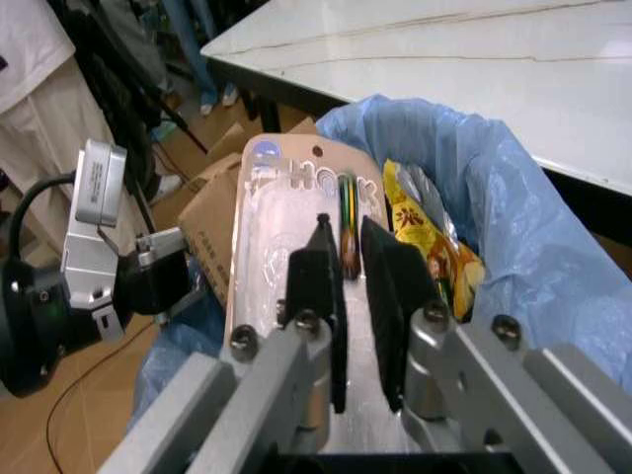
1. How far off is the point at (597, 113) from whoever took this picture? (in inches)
9 inches
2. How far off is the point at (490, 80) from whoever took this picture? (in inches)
12 inches
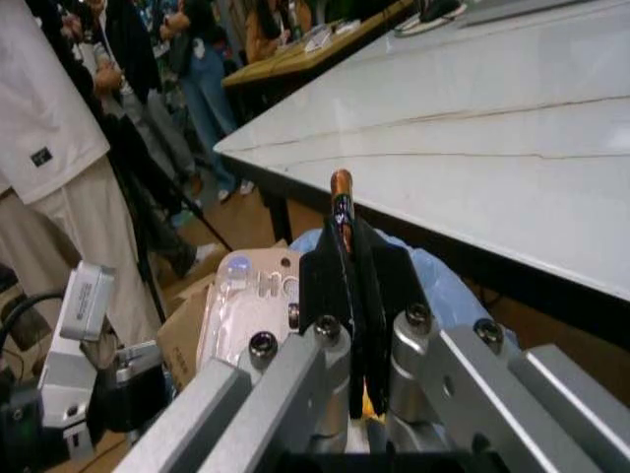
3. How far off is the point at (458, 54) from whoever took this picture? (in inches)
23 inches
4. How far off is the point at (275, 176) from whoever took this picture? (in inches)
20 inches
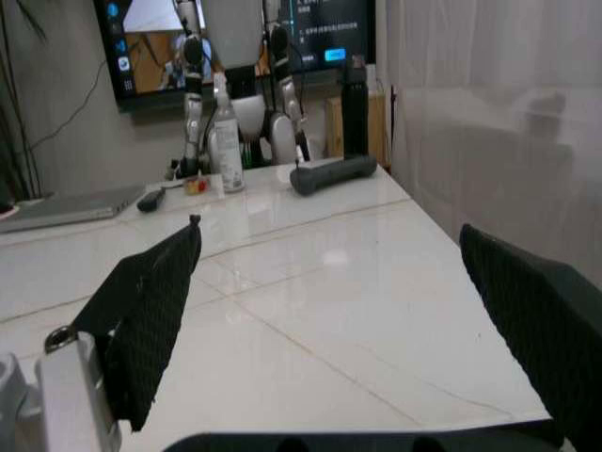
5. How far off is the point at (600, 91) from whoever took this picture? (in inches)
31 inches
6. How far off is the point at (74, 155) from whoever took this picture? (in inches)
97 inches
